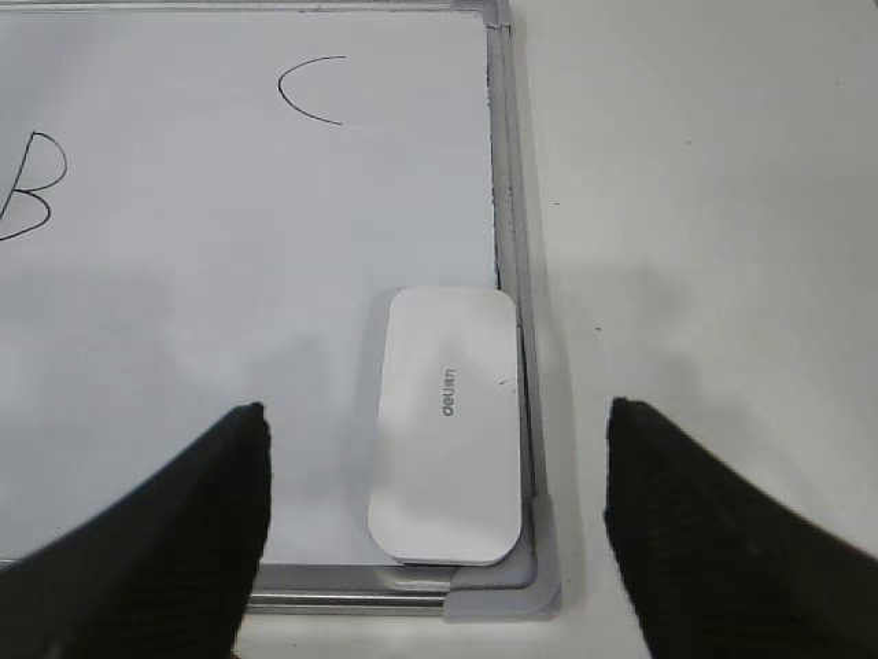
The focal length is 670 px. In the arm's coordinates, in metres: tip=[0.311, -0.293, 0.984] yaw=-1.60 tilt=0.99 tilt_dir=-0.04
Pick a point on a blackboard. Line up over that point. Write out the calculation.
Blackboard: pixel (205, 275)
Going straight down, the gripper lands at: (425, 602)
Error right in the image ≈ -0.118 m
Error up in the image ≈ 0.170 m
Image right, in the arm's axes = (cos(yaw), sin(yaw)) = (cos(-1.60), sin(-1.60)) = (-0.029, -1.000)
Image up, in the arm's axes = (-sin(yaw), cos(yaw)) = (1.000, -0.029)
Move = error right · image right + error up · image up = -0.118 · (-0.029, -1.000) + 0.170 · (1.000, -0.029) = (0.173, 0.113) m
New position = tip + move = (0.311, -0.293) + (0.173, 0.113) = (0.484, -0.180) m
Distance to move = √(0.173² + 0.113²) = 0.207 m
Already lined up (within 0.02 m)? 0.207 ≥ 0.02, so no
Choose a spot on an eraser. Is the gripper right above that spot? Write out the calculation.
Eraser: pixel (446, 426)
Going straight down, the gripper lands at: (425, 602)
Error right in the image ≈ 0.009 m
Error up in the image ≈ 0.064 m
Image right, in the arm's axes = (cos(yaw), sin(yaw)) = (cos(-1.60), sin(-1.60)) = (-0.029, -1.000)
Image up, in the arm's axes = (-sin(yaw), cos(yaw)) = (1.000, -0.029)
Move = error right · image right + error up · image up = 0.009 · (-0.029, -1.000) + 0.064 · (1.000, -0.029) = (0.064, -0.011) m
New position = tip + move = (0.311, -0.293) + (0.064, -0.011) = (0.375, -0.304) m
Distance to move = √(0.064² + (-0.011)²) = 0.065 m
Lined up (within 0.02 m)? 0.065 ≥ 0.02, so no
